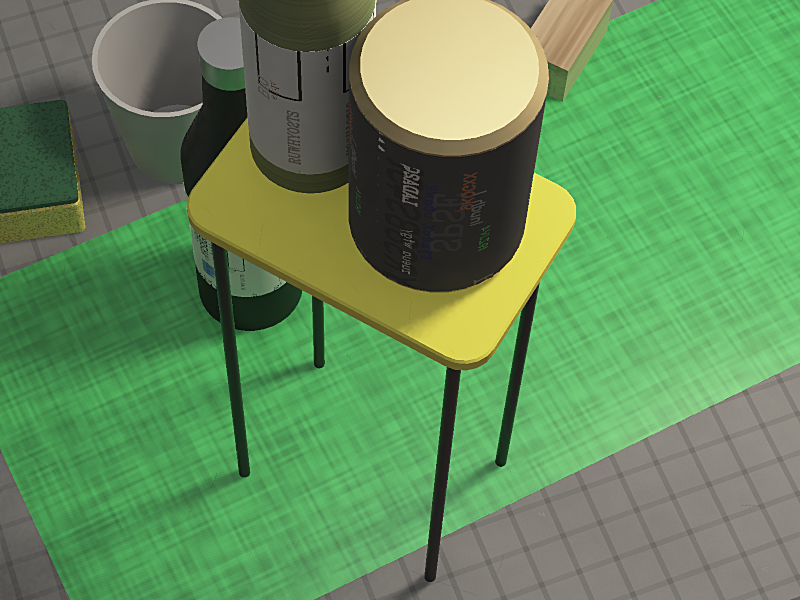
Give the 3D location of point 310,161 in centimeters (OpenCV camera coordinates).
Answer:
(-3.7, -5.7, 77.4)

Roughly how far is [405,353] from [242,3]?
1.279 ft

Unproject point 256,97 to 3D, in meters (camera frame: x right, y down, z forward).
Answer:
(-0.057, -0.081, 0.751)

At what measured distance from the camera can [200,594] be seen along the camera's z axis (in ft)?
3.260

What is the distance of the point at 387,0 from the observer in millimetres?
1186

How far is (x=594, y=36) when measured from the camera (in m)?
1.149

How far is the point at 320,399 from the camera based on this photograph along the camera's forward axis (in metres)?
1.050

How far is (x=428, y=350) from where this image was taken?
763 mm

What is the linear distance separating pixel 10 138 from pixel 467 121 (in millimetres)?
471

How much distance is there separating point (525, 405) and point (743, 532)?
0.137 m

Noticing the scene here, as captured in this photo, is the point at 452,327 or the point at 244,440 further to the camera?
the point at 244,440

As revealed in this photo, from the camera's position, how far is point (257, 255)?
0.781 meters

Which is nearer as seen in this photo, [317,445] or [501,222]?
[501,222]

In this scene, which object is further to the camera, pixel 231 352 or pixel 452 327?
pixel 231 352

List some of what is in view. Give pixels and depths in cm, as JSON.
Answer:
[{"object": "cup", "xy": [153, 79], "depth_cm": 111.6}]

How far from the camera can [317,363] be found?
105.5 cm

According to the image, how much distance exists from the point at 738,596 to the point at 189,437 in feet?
1.012

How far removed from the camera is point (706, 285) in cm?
109.2
